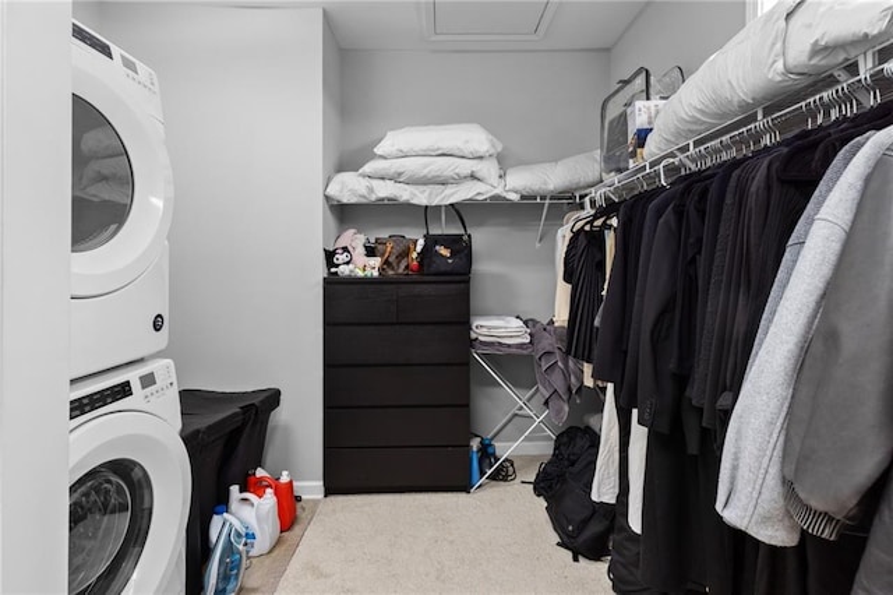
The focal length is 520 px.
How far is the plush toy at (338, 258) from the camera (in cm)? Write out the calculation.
Endpoints: (324, 258), (353, 258)
Real span ~ 15.6 cm
Span in the image = 353 - 324 = 29 px
Distance = focal length * real span / span in the image = 520 * 15.6 / 29 = 279.7 cm
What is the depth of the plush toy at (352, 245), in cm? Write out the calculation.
Endpoints: (354, 228), (354, 266)
Real span ~ 21.0 cm
Span in the image = 266 - 228 = 38 px
Distance = focal length * real span / span in the image = 520 * 21.0 / 38 = 287.4 cm
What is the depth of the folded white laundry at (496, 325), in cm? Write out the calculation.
Endpoints: (471, 326), (527, 326)
Real span ~ 31.0 cm
Span in the image = 527 - 471 = 56 px
Distance = focal length * real span / span in the image = 520 * 31.0 / 56 = 287.9 cm
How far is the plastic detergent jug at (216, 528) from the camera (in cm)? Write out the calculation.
Endpoints: (224, 504), (209, 547)
Real span ~ 16.9 cm
Span in the image = sqrt((224 - 209)**2 + (547 - 504)**2) = 46 px
Distance = focal length * real span / span in the image = 520 * 16.9 / 46 = 191.0 cm
